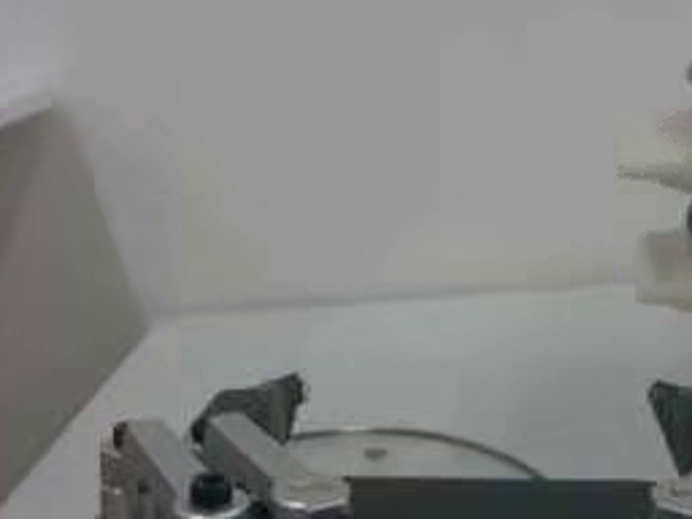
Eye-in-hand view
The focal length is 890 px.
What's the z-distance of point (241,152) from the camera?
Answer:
29.8 inches
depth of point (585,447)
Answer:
20.7 inches
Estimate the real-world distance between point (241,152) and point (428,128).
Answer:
6.2 inches
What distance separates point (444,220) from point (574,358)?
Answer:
6.9 inches
